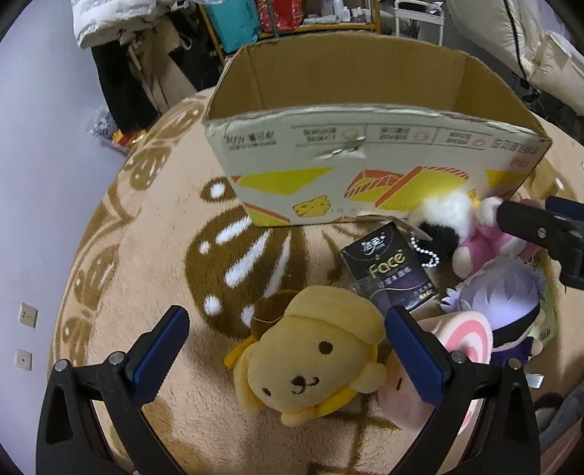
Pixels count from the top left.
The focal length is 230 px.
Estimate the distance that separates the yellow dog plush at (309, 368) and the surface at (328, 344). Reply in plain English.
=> The distance from the yellow dog plush at (309, 368) to the surface at (328, 344) is 1.5 cm.
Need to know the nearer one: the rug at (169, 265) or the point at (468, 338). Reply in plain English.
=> Between the rug at (169, 265) and the point at (468, 338), the one closer to the camera is the point at (468, 338).
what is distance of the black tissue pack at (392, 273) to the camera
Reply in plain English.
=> The black tissue pack at (392, 273) has a depth from the camera of 14.6 cm.
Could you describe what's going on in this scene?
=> An open cardboard box sits on a tan and brown patterned covering, with a group of soft-looking toys and a black packet in front of it. Black gripper fingers reach in from the edges of the view, and some household clutter is visible in the background.
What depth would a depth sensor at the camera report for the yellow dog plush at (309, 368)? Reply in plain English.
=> The range from the camera to the yellow dog plush at (309, 368) is 9.8 cm.
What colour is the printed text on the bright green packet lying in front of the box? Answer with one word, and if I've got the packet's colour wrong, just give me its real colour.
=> Black
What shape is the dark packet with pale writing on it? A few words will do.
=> Roughly rectangular
